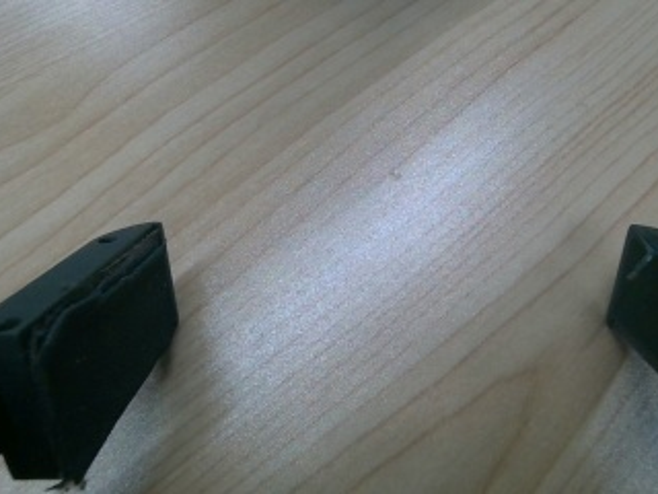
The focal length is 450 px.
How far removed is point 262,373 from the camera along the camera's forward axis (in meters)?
0.094

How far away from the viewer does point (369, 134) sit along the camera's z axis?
0.115 meters

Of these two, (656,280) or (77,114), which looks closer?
(656,280)

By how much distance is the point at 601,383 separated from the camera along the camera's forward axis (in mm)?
88

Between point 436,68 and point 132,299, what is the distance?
98mm

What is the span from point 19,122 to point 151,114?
0.034 meters

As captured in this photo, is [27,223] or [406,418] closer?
[406,418]

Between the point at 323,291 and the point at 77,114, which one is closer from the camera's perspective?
the point at 323,291

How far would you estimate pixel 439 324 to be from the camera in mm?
95

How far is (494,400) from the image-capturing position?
0.290 ft

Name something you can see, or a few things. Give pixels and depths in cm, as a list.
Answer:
- pale wooden tabletop (381,206): 10.7 cm

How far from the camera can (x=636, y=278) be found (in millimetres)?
73

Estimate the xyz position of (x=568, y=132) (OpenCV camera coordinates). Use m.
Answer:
(0.063, -0.030, 0.112)

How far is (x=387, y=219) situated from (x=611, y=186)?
5.7cm

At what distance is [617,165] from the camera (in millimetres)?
108

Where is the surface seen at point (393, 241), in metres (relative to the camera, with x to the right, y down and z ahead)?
(0.015, -0.001, 0.103)

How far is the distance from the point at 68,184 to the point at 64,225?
0.011 m

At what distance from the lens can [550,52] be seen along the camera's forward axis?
123 mm
